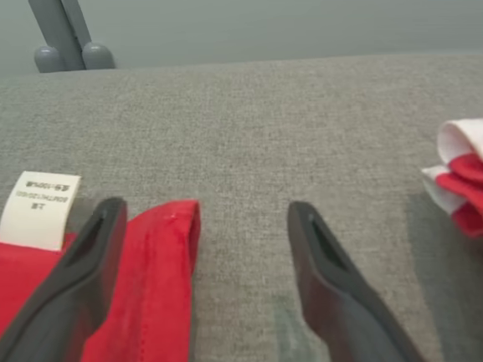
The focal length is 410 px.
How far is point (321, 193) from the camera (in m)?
0.170
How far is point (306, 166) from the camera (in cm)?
18.3
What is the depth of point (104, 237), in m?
0.090
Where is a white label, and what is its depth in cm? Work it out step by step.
Pixel: (39, 211)
Opposite edges: (27, 246), (48, 173)
Apparent span = √((48 − 27)² + (246 − 173)²) = 76 px
Real span ≈ 2.9 cm
Distance = focal length × real span ÷ apparent span = 410 × 2.9 ÷ 76 = 15.6 cm
